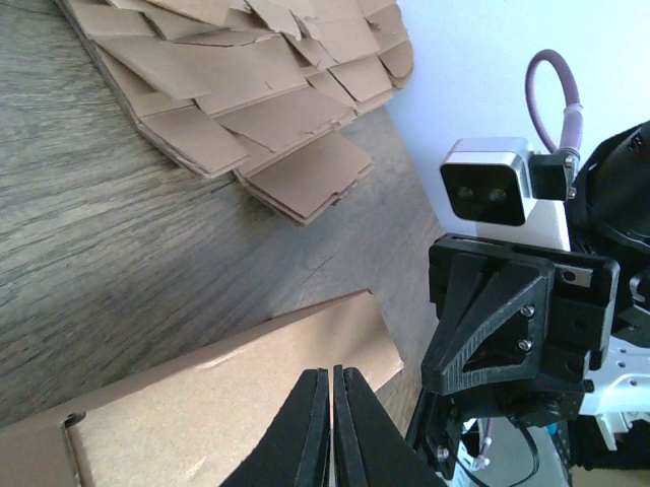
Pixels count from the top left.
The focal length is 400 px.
(1) I'm trying to tell which is farther from the camera, the spot at pixel x=538, y=404 or the spot at pixel x=361, y=348.
Solution: the spot at pixel x=538, y=404
(2) Next, the distance between the spot at pixel x=64, y=317 and the spot at pixel x=538, y=404.
Solution: 0.414 m
(3) Say whether the spot at pixel x=133, y=415 sits closer to the lens than the spot at pixel x=64, y=317 does. (yes/no)
Solution: yes
(4) camera to the spot at pixel x=447, y=389 longer than camera to the spot at pixel x=374, y=308? (yes/no)
Solution: no
(5) Distance of the spot at pixel x=374, y=308 relative to the spot at pixel x=361, y=348?
Solution: 0.031 m
